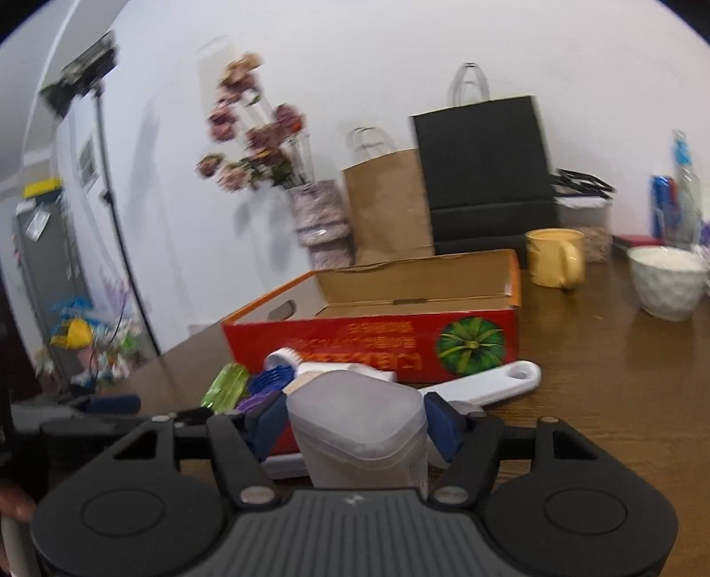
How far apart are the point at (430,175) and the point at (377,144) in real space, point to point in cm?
The actual distance between the point at (430,175) and the point at (377,144) is close to 20.2 centimetres.
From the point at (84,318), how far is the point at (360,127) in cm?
The distance from the point at (84,318) to the point at (360,127) is 224.0 centimetres.
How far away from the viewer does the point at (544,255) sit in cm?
The distance from the camera to the point at (544,255) is 42.8 centimetres.
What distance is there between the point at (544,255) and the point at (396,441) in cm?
The vector from the point at (544,255) to the point at (396,441) has a length of 42.2 centimetres.
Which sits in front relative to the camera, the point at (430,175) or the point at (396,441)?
Between the point at (430,175) and the point at (396,441), the one closer to the camera is the point at (396,441).
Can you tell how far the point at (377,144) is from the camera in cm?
In this image, the depth of the point at (377,144) is roughly 70.3 centimetres.
